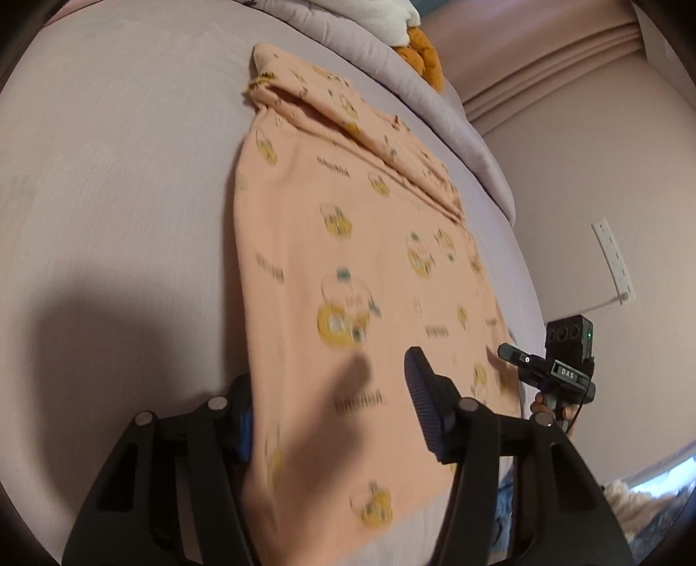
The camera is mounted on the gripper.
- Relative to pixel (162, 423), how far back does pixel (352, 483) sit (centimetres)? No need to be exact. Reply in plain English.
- 5 centimetres more distance.
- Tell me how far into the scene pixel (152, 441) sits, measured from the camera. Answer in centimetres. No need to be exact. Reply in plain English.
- Somewhere near 5 centimetres.
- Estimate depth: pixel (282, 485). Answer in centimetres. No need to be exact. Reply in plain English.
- Estimated at 9 centimetres.
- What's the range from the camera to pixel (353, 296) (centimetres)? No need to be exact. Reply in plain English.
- Maybe 16 centimetres.
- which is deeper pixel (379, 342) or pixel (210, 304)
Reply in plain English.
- Pixel (379, 342) is further away.
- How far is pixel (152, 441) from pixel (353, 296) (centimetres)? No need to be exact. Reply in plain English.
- Around 13 centimetres, point to point.
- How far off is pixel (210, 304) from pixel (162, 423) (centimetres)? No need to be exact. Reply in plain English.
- I'd say 6 centimetres.
